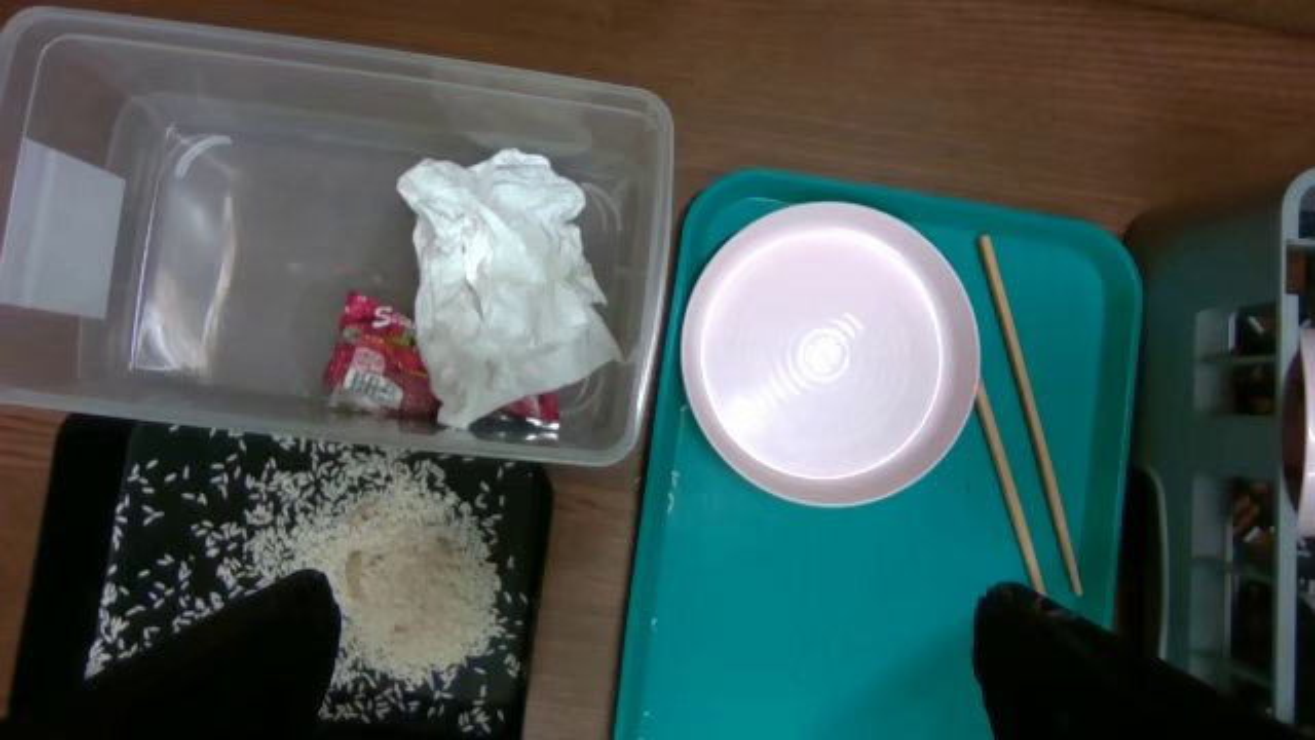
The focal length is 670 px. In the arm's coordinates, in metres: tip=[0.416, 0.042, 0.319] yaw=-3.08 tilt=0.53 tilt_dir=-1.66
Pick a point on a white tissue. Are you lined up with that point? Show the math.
White tissue: at (514, 338)
Going straight down, the gripper lands at: (611, 461)
Error right in the image ~ -0.057 m
Error up in the image ~ 0.072 m
Image right, in the arm's axes = (cos(yaw), sin(yaw)) = (cos(-3.08), sin(-3.08)) = (-0.998, -0.062)
Image up, in the arm's axes = (-sin(yaw), cos(yaw)) = (0.062, -0.998)
Move = error right * image right + error up * image up = -0.057 * (-0.998, -0.062) + 0.072 * (0.062, -0.998) = (0.061, -0.068) m
Goal = tip + move = (0.416, 0.042) + (0.061, -0.068) = (0.477, -0.026) m
Distance to move = sqrt(0.061**2 + (-0.068)**2) = 0.091 m
Lined up (within 0.02 m)? 0.091 >= 0.02, so no
